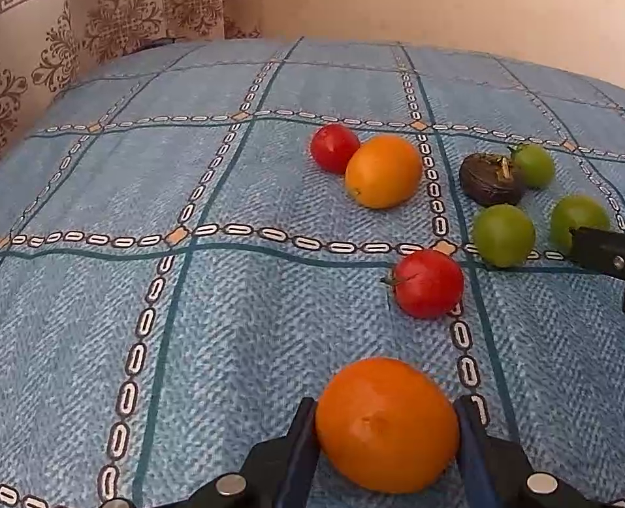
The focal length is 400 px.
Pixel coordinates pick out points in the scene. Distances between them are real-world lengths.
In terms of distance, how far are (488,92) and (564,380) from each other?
295mm

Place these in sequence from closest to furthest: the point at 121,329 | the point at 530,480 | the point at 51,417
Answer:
1. the point at 530,480
2. the point at 51,417
3. the point at 121,329

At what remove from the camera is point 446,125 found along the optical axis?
27.3cm

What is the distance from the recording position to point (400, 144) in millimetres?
194

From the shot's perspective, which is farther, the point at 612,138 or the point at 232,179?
the point at 612,138

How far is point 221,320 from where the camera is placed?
149 millimetres

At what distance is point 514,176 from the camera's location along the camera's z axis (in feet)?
0.639

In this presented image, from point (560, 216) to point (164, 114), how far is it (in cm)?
27.7

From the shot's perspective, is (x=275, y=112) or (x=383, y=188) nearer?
(x=383, y=188)

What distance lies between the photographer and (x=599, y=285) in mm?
163

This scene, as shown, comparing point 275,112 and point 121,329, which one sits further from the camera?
point 275,112

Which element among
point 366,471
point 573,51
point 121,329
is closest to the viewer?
point 366,471

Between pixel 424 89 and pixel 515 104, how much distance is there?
8.5 centimetres

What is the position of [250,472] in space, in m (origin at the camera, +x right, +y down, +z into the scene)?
(-0.016, 0.048, 0.080)

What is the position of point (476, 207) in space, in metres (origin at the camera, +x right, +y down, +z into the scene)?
(0.087, -0.027, 0.204)

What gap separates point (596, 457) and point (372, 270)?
4.70 inches

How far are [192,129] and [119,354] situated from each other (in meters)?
0.175

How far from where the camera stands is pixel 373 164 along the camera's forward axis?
188 mm

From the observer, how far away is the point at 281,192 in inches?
8.15

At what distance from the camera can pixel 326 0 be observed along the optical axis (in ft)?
3.159

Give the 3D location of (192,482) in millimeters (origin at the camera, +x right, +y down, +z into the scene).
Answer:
(-40, 68, 106)

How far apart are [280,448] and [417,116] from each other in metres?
0.257

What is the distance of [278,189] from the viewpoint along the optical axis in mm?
209
